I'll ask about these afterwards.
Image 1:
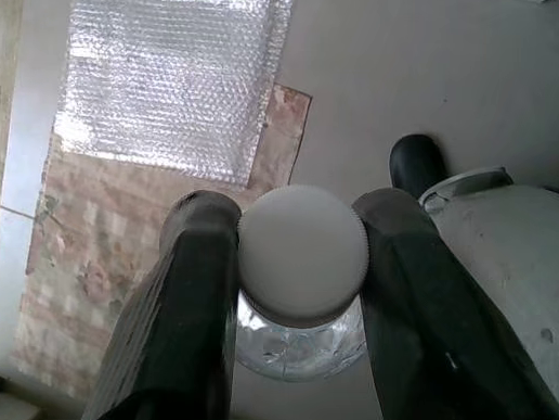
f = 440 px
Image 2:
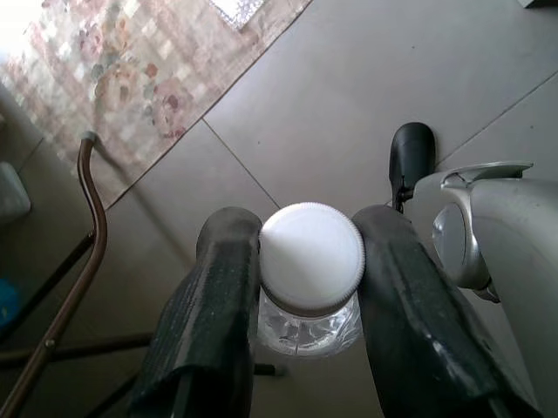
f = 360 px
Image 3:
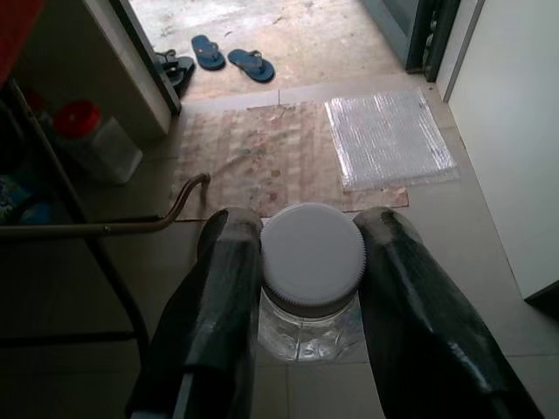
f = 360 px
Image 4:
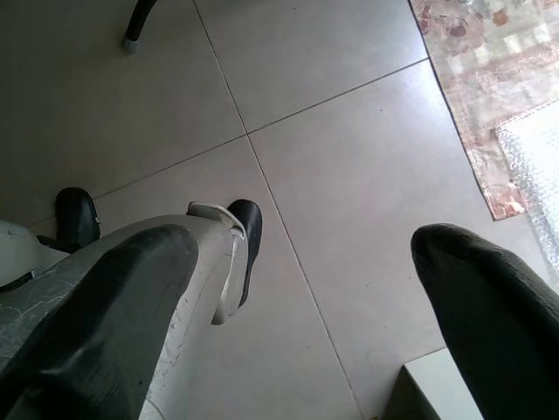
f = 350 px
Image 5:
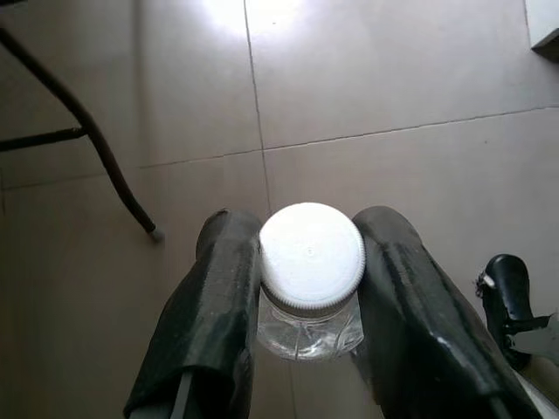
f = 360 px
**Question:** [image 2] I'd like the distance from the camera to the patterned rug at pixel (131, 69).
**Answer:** It's roughly 69.7 cm from the lens.

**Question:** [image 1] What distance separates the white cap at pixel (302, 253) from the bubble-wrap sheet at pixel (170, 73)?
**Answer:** ~60.0 cm

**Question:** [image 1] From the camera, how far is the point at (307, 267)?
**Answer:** Roughly 8.3 cm from the viewpoint.

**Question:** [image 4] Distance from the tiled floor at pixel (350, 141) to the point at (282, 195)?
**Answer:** About 15.8 cm, straight-line.

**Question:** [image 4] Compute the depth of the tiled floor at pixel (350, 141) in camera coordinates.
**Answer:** About 64.0 cm.

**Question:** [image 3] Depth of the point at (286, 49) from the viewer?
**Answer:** 131.1 cm.

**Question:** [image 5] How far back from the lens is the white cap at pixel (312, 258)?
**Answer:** It's about 8.5 cm away.

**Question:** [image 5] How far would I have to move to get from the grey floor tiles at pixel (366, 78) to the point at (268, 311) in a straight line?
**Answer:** Estimated: 66.2 cm.

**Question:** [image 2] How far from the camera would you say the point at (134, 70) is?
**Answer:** 69.6 cm, roughly.

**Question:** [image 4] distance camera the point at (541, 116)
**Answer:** It's 62.5 cm away.

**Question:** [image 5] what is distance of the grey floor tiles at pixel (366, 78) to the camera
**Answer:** Approximately 67.6 cm.

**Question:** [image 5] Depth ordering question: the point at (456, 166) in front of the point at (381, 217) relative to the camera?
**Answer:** nope

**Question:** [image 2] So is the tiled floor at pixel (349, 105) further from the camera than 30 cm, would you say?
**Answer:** yep

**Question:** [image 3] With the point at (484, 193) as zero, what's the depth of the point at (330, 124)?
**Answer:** Just about 18.1 cm.

